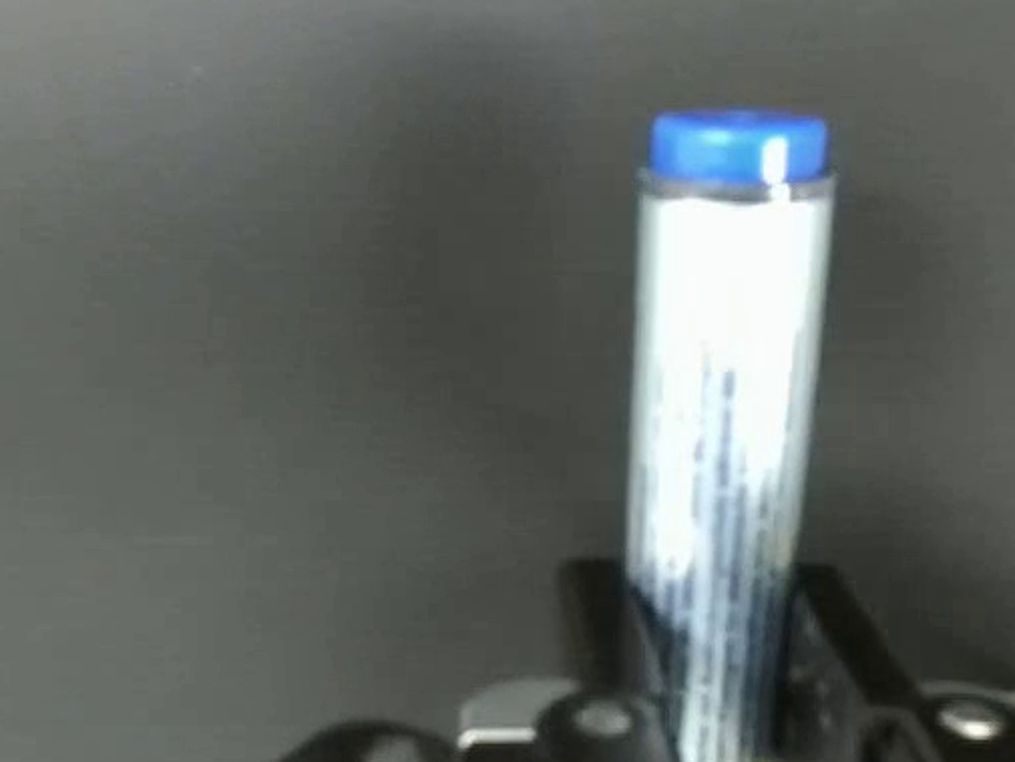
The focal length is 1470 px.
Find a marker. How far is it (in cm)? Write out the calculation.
Pixel: (730, 385)
Edges: (629, 467), (803, 482)
Apparent size = sqrt((803 - 629)**2 + (482 - 467)**2) = 175 px
Physical size ~ 1.8 cm
Distance from the camera = focal length * physical size / apparent size = 1470 * 1.8 / 175 = 15.1 cm
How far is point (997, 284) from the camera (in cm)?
18.7
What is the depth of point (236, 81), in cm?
18.6
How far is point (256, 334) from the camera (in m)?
0.199
